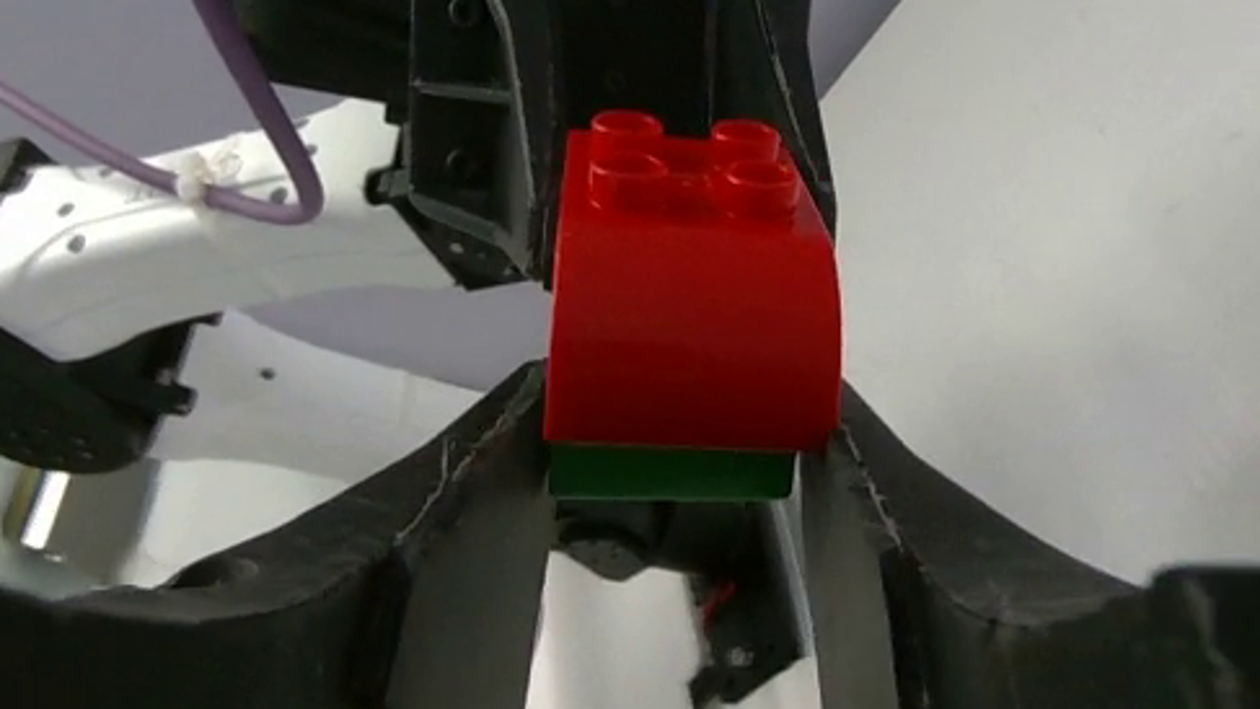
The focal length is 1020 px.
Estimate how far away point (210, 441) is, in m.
0.478
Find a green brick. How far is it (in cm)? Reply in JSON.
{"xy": [583, 472], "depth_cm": 12.3}
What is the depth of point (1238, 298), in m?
0.412
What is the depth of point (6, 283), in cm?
37.4
